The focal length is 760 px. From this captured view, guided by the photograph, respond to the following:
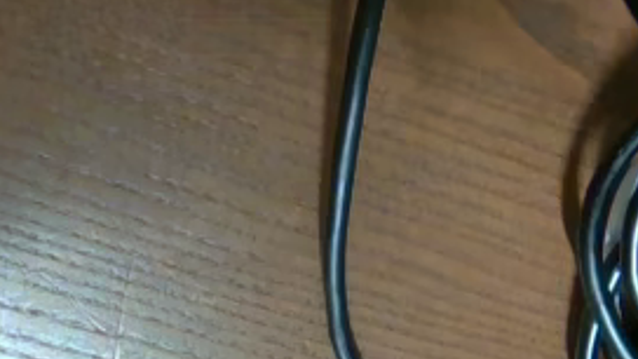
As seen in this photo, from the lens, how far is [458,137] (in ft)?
0.55

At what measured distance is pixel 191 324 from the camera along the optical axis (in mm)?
158

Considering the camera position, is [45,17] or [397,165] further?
[397,165]

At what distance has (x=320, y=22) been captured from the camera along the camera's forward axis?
150mm

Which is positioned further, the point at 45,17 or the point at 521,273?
the point at 521,273

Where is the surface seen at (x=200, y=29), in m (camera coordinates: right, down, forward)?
(-0.023, -0.028, 0.143)

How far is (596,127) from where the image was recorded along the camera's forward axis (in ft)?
0.58

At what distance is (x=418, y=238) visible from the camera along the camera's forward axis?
17.0 cm

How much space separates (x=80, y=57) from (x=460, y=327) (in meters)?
0.10

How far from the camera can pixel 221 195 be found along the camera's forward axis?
0.15 metres

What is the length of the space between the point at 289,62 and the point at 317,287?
0.05m

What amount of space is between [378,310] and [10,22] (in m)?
0.10

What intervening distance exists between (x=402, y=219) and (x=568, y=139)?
40 millimetres

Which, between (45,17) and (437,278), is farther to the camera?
(437,278)

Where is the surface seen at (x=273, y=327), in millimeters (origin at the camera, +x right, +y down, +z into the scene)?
(-10, 32, 165)

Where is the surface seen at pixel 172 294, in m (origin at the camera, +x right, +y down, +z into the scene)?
(-0.031, 0.024, 0.155)

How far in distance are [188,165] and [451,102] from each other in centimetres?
5.6

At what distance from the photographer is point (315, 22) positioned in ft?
0.49

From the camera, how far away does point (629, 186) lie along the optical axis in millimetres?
174

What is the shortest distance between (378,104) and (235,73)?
3.0 centimetres

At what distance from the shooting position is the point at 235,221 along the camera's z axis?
0.510ft
